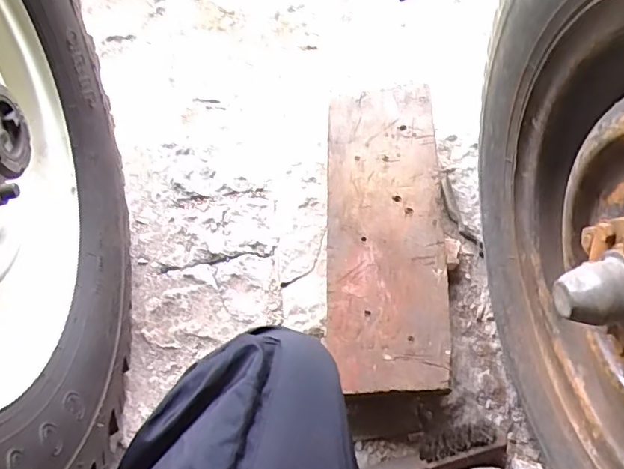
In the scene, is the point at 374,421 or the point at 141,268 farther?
the point at 141,268

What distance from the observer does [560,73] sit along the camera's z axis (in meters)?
0.492

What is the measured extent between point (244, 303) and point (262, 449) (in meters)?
0.386

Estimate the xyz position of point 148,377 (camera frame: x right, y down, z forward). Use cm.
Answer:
(-22.8, 20.0, 74.0)

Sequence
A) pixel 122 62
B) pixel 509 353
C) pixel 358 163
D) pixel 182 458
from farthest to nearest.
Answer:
1. pixel 122 62
2. pixel 358 163
3. pixel 509 353
4. pixel 182 458

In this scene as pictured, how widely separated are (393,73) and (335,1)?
201 mm

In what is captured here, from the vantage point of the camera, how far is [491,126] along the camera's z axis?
62.6cm

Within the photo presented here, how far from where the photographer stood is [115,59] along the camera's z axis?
0.916 metres

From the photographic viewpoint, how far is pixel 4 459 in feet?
1.287

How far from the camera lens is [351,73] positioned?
3.136 feet

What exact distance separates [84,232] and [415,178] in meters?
0.439

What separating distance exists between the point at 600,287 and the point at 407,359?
0.286m

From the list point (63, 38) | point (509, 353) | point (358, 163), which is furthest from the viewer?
point (358, 163)

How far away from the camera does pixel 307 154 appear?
858 millimetres

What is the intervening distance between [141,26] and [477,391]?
83.9 centimetres

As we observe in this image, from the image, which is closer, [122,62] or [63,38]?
[63,38]

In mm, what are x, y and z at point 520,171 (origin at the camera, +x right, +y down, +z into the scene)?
(236, -71, 600)

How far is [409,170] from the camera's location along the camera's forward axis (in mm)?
751

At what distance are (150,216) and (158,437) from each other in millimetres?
477

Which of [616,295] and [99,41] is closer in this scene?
[616,295]

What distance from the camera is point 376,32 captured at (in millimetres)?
1004

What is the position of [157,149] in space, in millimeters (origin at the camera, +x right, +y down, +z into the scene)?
(-252, -139, 867)

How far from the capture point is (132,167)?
2.775 feet
